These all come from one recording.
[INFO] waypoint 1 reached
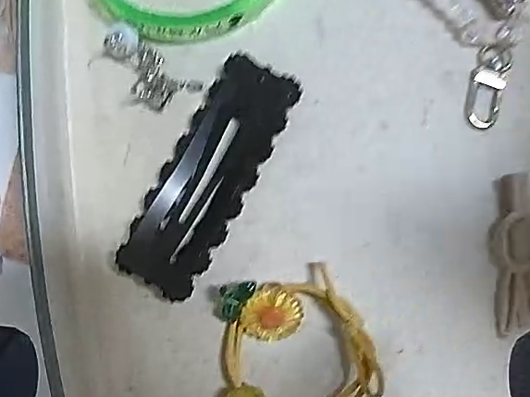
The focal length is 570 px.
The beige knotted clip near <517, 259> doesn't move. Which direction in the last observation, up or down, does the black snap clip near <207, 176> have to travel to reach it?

Down

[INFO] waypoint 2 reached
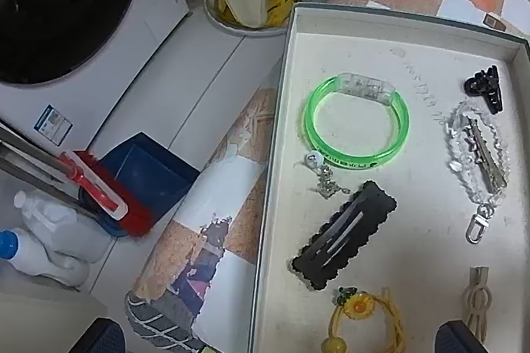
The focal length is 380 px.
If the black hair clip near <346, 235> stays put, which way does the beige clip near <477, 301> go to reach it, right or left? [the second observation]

Left

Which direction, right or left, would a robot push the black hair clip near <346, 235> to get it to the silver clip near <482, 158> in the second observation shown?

Right

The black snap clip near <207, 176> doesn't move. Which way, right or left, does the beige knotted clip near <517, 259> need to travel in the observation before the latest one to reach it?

Left

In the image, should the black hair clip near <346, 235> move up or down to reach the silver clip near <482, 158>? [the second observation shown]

Up

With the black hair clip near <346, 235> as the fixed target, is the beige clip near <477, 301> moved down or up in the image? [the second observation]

Up

